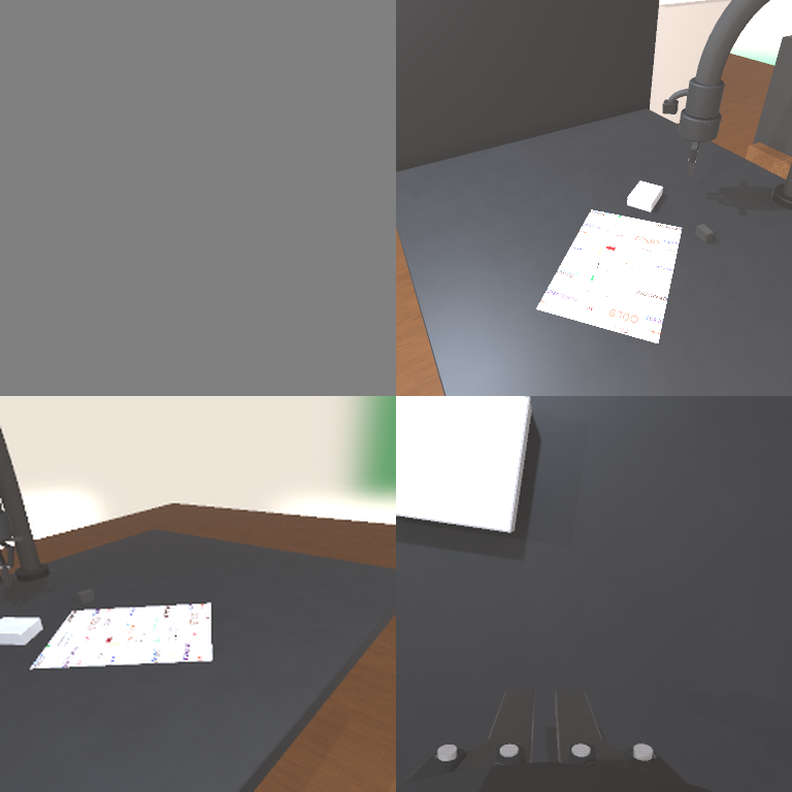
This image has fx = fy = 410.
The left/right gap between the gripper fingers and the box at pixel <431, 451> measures 50 millimetres left.
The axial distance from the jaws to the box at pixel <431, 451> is 46 millimetres.
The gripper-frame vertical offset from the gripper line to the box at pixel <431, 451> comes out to 92 millimetres up.
